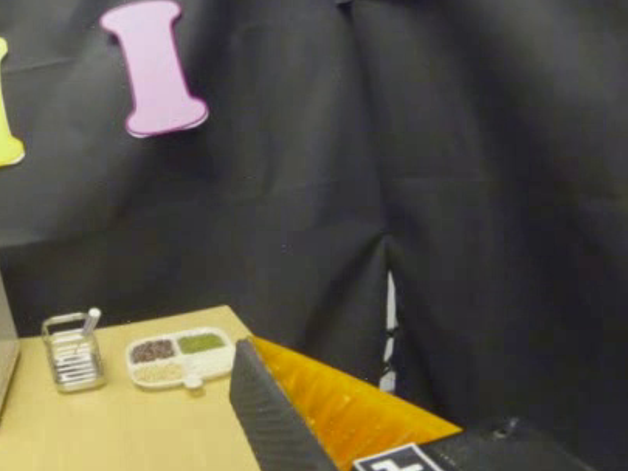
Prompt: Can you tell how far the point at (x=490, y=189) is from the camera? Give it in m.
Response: 0.78 m

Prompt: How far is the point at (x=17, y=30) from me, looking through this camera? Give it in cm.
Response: 76 cm

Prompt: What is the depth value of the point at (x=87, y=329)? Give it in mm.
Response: 607 mm

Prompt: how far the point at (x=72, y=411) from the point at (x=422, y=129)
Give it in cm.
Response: 76 cm

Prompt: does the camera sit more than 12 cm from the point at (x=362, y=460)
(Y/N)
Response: N

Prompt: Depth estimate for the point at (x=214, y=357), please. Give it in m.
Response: 0.70 m

